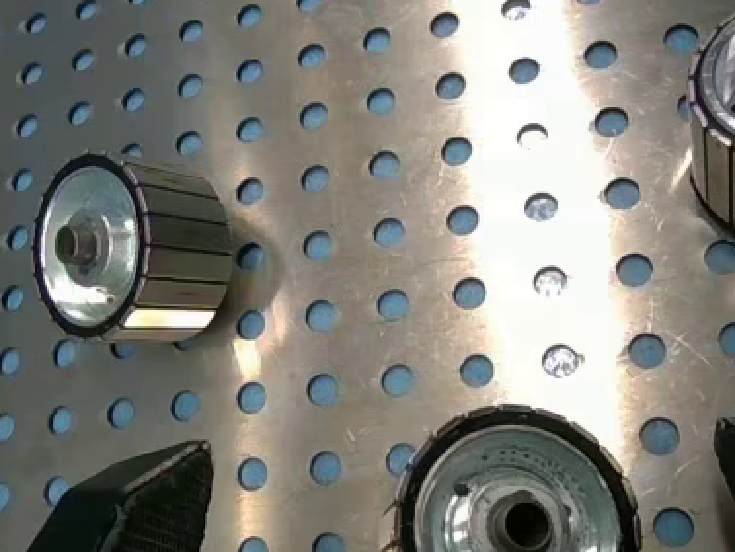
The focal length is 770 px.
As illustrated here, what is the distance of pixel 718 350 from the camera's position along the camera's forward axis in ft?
0.413

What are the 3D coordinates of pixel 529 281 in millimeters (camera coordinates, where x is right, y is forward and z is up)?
(30, 140, -1)

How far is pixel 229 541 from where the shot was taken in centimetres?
14.3

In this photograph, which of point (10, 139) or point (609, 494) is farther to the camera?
point (10, 139)

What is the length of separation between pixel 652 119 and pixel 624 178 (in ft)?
0.041

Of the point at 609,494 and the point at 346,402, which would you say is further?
the point at 346,402

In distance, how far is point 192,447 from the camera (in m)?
0.101

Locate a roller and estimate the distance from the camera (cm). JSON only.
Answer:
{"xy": [517, 539], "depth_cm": 10.8}

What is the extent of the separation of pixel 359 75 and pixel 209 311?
59mm

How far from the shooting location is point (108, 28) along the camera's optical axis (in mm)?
201

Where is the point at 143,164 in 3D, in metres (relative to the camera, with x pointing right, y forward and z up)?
(-0.042, 0.149, 0.021)

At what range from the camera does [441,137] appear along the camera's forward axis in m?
0.156

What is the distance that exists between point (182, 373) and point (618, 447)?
88mm

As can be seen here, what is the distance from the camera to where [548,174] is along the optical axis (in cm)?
14.6

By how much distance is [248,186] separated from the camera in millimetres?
171

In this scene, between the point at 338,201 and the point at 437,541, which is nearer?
the point at 437,541

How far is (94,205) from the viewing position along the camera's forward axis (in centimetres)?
15.1

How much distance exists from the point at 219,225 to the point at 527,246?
6.1 cm
